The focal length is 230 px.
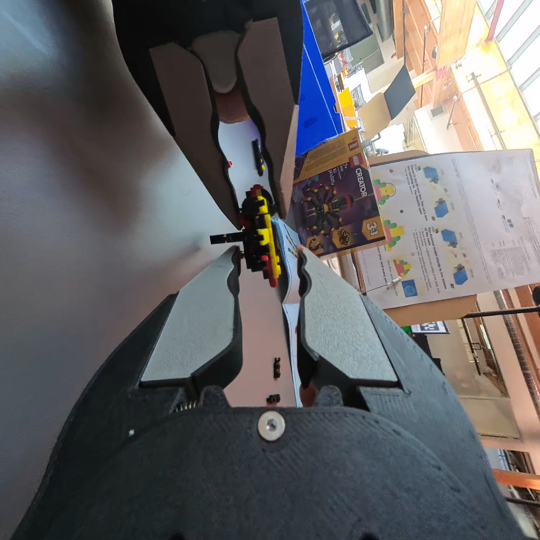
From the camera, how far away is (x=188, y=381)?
62 millimetres

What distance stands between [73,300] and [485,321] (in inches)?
268.23

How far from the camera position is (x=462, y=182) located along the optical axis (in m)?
0.45

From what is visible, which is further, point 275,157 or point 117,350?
point 275,157

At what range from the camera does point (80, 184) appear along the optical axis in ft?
0.44

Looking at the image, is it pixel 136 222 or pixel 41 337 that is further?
pixel 136 222

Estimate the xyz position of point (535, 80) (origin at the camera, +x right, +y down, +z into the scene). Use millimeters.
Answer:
(5059, -3604, 4311)

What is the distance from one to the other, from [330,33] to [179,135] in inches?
65.14

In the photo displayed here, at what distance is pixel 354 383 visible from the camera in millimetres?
63

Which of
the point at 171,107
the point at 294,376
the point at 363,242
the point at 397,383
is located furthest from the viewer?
the point at 363,242

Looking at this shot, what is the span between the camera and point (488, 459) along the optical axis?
455.8 centimetres

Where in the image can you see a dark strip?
(258, 157)

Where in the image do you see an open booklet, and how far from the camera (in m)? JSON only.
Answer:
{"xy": [287, 242], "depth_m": 0.339}

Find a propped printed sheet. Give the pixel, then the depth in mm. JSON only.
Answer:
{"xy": [452, 227], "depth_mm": 436}

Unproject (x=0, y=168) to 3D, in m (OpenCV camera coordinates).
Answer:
(-0.127, -0.048, 0.106)

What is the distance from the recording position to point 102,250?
136mm

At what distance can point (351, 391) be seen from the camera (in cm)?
6.3

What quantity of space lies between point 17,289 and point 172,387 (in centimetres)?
9.9

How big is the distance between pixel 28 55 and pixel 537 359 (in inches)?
264.46

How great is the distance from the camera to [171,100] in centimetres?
12.2
